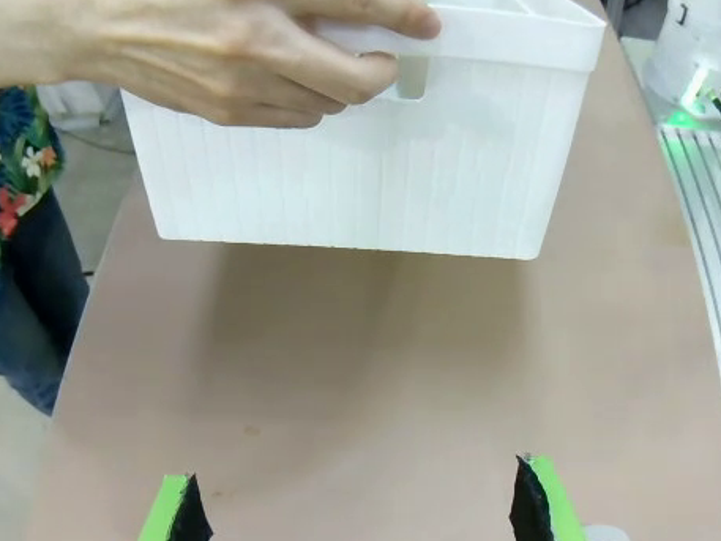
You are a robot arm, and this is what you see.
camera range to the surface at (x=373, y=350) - 47.8 cm.
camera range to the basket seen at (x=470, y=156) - 32.7 cm.
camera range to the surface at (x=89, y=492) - 41.7 cm.
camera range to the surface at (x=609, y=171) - 57.7 cm.
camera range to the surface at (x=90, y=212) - 185.4 cm.
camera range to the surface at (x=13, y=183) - 62.6 cm.
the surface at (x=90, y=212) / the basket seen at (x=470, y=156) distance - 183.7 cm.
